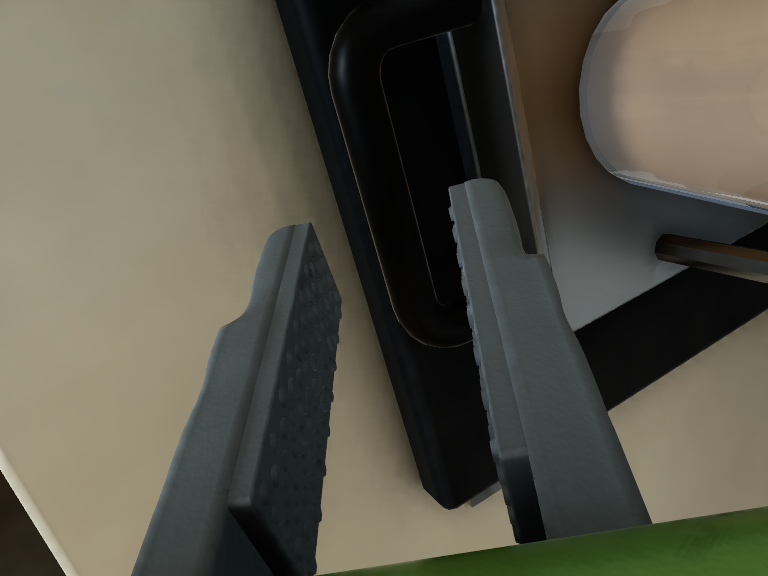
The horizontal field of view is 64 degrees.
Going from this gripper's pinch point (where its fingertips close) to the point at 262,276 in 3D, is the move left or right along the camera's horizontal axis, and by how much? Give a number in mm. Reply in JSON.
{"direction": "left", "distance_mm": 25}

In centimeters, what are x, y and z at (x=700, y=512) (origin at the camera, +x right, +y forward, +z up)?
(16.7, 32.4, -11.9)

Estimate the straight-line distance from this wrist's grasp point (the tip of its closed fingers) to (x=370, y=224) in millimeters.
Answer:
8

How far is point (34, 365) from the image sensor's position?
0.161m

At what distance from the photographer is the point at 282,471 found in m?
0.083

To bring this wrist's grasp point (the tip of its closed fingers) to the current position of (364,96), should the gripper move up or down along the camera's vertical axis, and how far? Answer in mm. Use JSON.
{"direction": "up", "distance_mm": 26}

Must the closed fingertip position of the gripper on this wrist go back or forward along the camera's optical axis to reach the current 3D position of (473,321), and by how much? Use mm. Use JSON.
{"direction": "back", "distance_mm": 56}

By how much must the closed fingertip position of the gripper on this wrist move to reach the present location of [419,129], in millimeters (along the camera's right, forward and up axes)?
(8, 29, 28)

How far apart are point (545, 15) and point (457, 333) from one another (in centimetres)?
9.4

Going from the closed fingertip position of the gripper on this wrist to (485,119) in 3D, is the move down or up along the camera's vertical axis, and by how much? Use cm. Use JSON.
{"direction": "up", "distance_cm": 2.8}

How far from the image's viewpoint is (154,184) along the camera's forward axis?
16.4 cm

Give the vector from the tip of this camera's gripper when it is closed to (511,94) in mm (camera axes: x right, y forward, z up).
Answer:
(30, 5, 31)

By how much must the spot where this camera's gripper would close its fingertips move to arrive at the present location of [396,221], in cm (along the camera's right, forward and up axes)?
(0.1, 0.3, -0.1)

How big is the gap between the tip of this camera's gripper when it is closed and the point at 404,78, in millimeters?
47

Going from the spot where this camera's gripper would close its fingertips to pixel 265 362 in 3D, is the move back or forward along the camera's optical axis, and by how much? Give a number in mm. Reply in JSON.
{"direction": "back", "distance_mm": 51}

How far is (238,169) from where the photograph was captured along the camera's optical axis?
17.3 centimetres

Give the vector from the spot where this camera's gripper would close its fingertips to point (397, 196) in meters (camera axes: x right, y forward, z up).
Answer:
(0.001, 0.002, 0.005)

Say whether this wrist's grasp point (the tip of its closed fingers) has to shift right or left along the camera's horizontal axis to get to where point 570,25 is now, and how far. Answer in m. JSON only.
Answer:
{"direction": "right", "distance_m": 0.053}

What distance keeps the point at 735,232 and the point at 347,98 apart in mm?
175

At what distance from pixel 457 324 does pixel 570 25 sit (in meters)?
0.094
